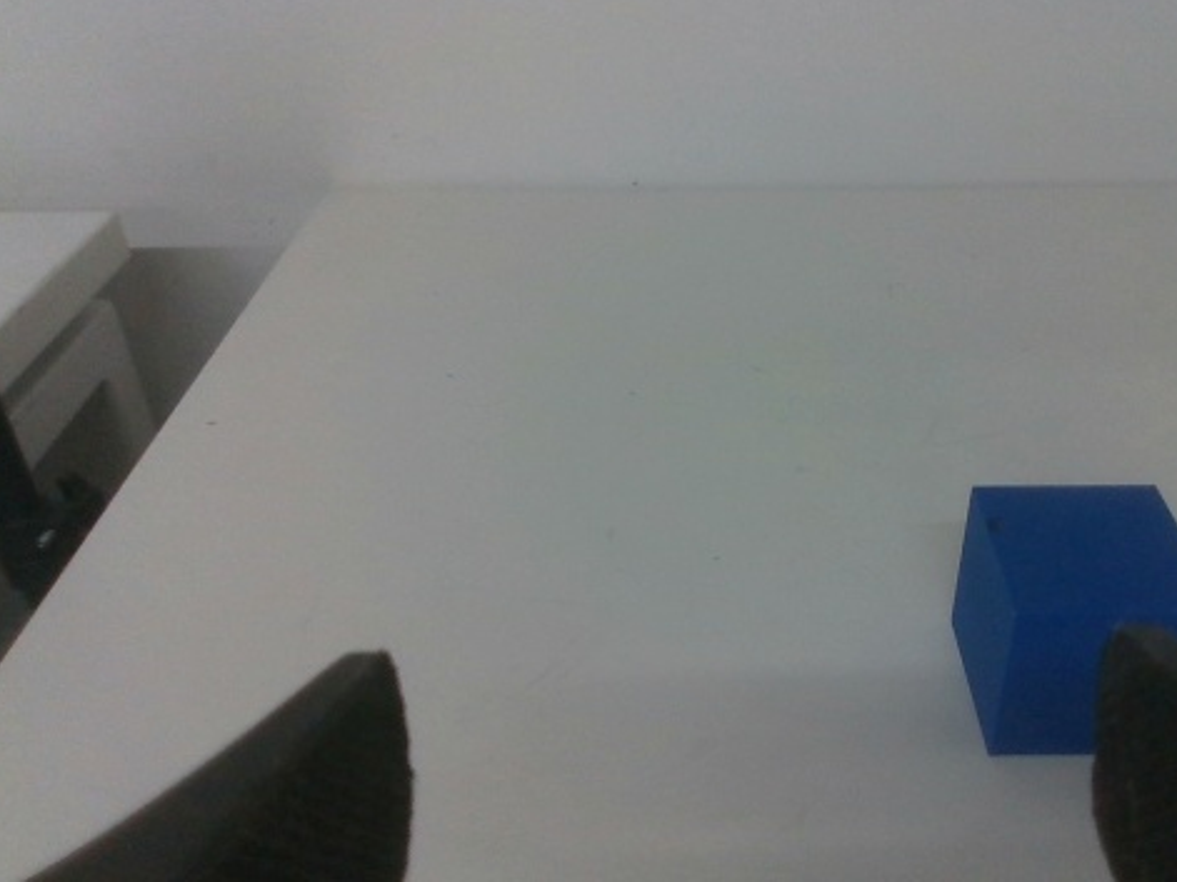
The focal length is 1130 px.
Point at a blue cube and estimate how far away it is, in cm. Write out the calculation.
Position in the image: (1080, 615)
Opposite edges: (1089, 485), (1089, 750)
Span in the image = 750 - 485 = 265 px
Real span ≈ 6.8 cm
Depth = focal length × real span / span in the image = 1130 × 6.8 / 265 = 29.0 cm
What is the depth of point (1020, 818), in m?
0.277
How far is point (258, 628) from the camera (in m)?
0.335
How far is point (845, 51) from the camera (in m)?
0.579
